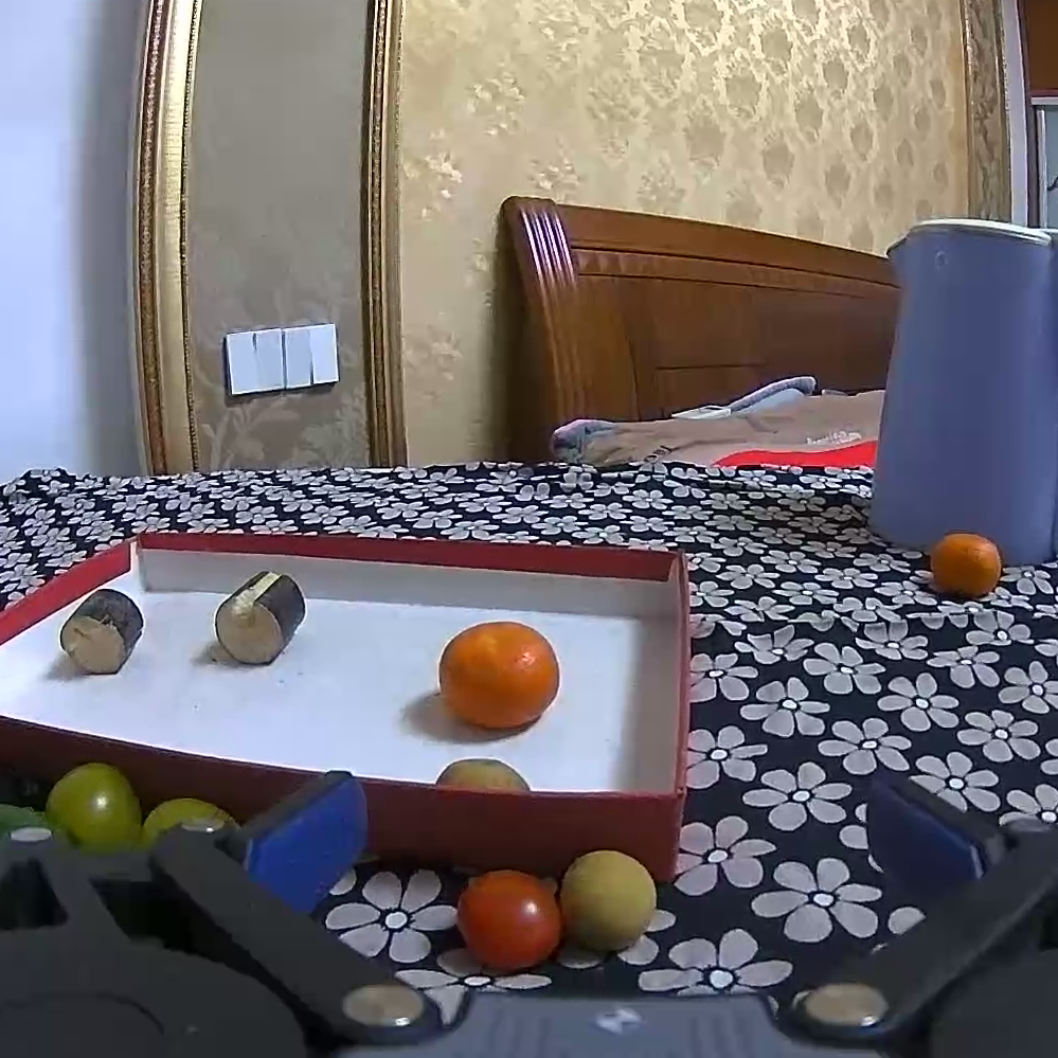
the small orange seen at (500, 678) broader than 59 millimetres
No.
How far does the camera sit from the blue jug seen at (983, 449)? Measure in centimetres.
48.3 centimetres.
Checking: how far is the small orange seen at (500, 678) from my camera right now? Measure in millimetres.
283 millimetres.
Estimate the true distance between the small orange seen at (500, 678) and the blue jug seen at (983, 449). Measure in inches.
14.6 inches.
